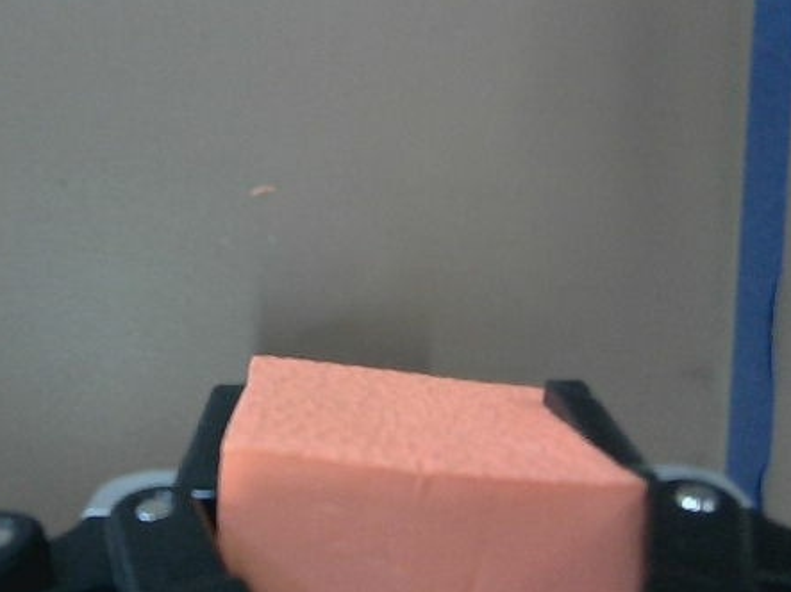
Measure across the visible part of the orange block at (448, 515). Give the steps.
Physical size ≈ 5.4 cm
Endpoints: (220, 508), (643, 521)
Apparent size = √((643 - 220)² + (521 - 508)²) = 423 px
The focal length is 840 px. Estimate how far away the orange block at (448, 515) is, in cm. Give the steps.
Distance from the camera = focal length × physical size / apparent size = 840 × 5.4 / 423 = 10.7 cm
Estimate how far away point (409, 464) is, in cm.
11.3
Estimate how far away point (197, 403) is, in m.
0.189
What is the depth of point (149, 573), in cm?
9.3
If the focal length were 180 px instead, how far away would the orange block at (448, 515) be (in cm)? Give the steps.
Distance from the camera = focal length × physical size / apparent size = 180 × 5.4 / 423 = 2.3 cm
